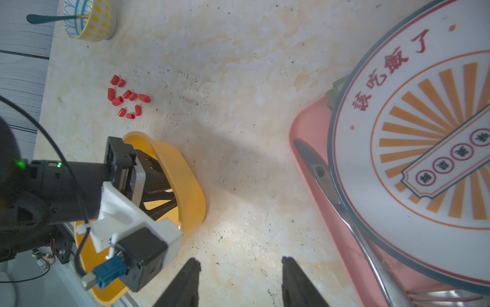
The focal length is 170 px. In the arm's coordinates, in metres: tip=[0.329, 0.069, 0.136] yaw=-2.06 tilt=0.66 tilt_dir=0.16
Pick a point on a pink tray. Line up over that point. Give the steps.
Pink tray: pixel (308, 129)
Spot straight below the gripper: (287, 212)
Offset right in the image ≈ 0.027 m
Offset up in the image ≈ 0.092 m
Image right, in the arm's axes = (cos(yaw), sin(yaw)) = (cos(-2.06), sin(-2.06)) = (-0.470, -0.883)
Image up, in the arm's axes = (-sin(yaw), cos(yaw)) = (0.883, -0.470)
Move = offset right × image right + offset up × image up = 0.027 × (-0.470, -0.883) + 0.092 × (0.883, -0.470) = (0.069, -0.067) m
Target = tip + move = (0.329, 0.069) + (0.069, -0.067) = (0.398, 0.002) m
Length of the move = √(0.069² + (-0.067)²) = 0.096 m
Already lined up (within 0.02 m)? 0.096 ≥ 0.02, so no
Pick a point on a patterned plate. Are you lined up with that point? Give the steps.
Patterned plate: pixel (409, 133)
Spot straight below the gripper: (287, 212)
Offset right in the image ≈ 0.109 m
Offset up in the image ≈ 0.078 m
Image right, in the arm's axes = (cos(yaw), sin(yaw)) = (cos(-2.06), sin(-2.06)) = (-0.470, -0.883)
Image up, in the arm's axes = (-sin(yaw), cos(yaw)) = (0.883, -0.470)
Move = offset right × image right + offset up × image up = 0.109 × (-0.470, -0.883) + 0.078 × (0.883, -0.470) = (0.018, -0.133) m
Target = tip + move = (0.329, 0.069) + (0.018, -0.133) = (0.347, -0.064) m
Length of the move = √(0.018² + (-0.133)²) = 0.134 m
Lined up (within 0.02 m)? 0.134 ≥ 0.02, so no
